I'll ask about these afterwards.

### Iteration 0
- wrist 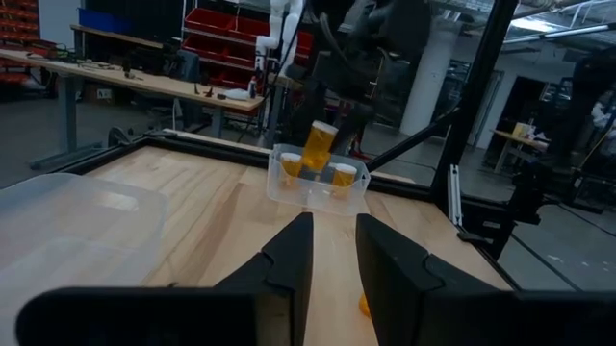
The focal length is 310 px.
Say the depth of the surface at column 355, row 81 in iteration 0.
around 44.7 cm
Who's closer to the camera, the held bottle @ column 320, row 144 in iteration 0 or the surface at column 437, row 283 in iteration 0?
the surface at column 437, row 283 in iteration 0

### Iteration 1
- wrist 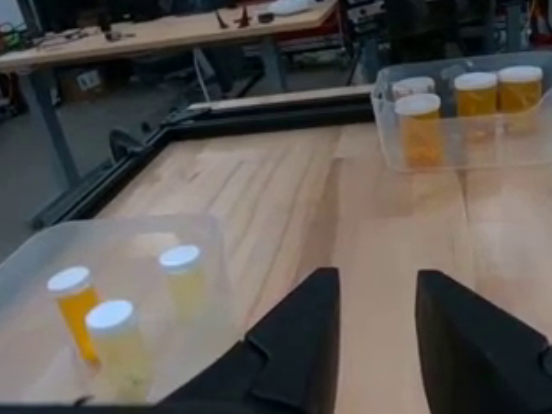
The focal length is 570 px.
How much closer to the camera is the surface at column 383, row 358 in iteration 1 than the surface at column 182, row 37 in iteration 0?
294.9 cm
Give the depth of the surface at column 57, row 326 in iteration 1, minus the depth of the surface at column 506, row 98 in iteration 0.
-441.0 cm
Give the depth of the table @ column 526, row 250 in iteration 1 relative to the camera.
around 43.1 cm
